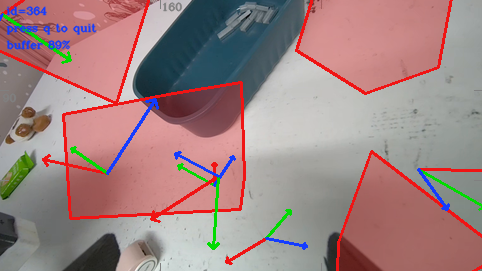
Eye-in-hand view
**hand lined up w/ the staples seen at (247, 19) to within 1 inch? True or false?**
false

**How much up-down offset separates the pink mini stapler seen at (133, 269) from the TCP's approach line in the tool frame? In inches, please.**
down 4.9 inches

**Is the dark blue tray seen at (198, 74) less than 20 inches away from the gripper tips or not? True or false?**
true

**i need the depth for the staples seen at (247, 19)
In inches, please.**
about 13.4 inches

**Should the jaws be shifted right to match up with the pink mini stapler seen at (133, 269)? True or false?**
false

